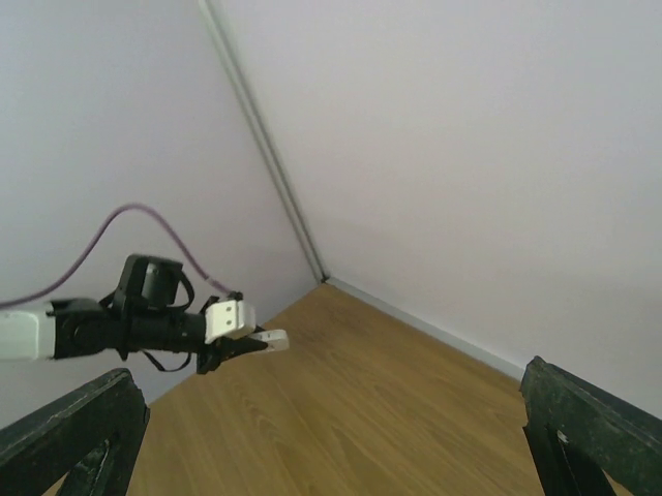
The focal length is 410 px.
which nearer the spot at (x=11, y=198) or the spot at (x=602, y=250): The spot at (x=602, y=250).
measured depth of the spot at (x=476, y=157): 0.437 meters.
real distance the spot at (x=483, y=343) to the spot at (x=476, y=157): 0.309 meters.
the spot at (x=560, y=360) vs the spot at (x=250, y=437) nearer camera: The spot at (x=560, y=360).
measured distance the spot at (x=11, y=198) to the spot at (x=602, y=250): 0.816 meters.
